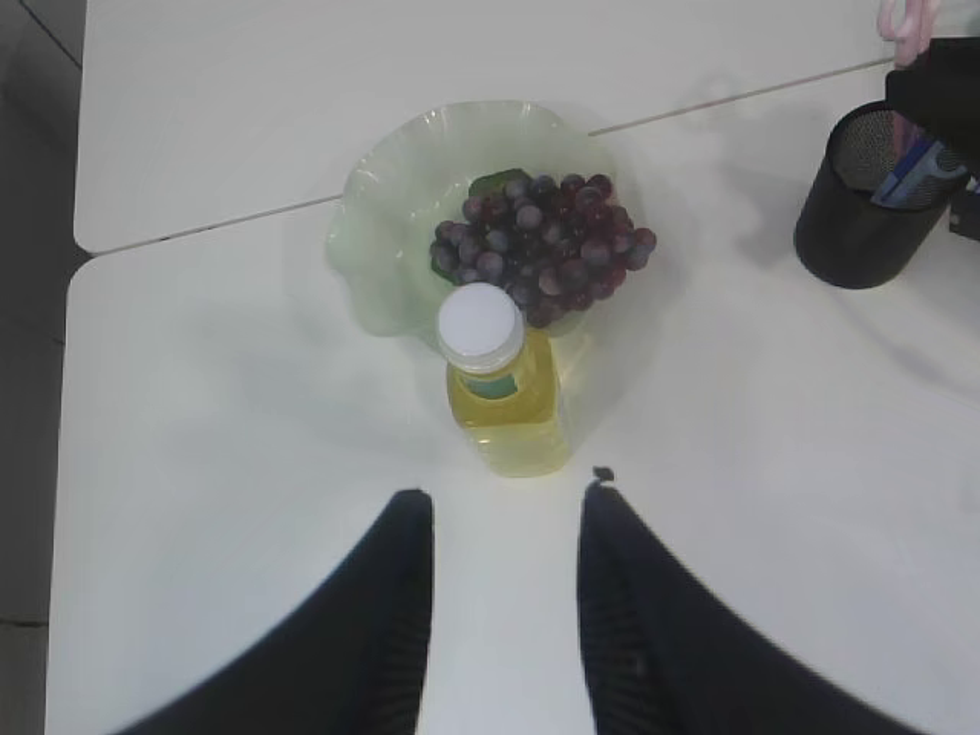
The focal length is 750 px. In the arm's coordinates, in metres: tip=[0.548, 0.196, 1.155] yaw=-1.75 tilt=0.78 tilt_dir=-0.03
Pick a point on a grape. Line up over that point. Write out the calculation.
Grape: at (545, 245)
Going straight down, the gripper lands at: (588, 643)
Offset right in the picture ~ -0.016 m
Offset up in the picture ~ 0.250 m
Picture right, in the arm's axes = (cos(yaw), sin(yaw)) = (cos(-1.75), sin(-1.75)) = (-0.178, -0.984)
Picture up, in the arm's axes = (-sin(yaw), cos(yaw)) = (0.984, -0.178)
Move = offset right * picture right + offset up * picture up = -0.016 * (-0.178, -0.984) + 0.250 * (0.984, -0.178) = (0.249, -0.029) m
Target = tip + move = (0.548, 0.196) + (0.249, -0.029) = (0.797, 0.167) m
Distance to move = sqrt(0.249**2 + (-0.029)**2) = 0.251 m
Lined up before moving (within 0.02 m)? 0.251 >= 0.02, so no
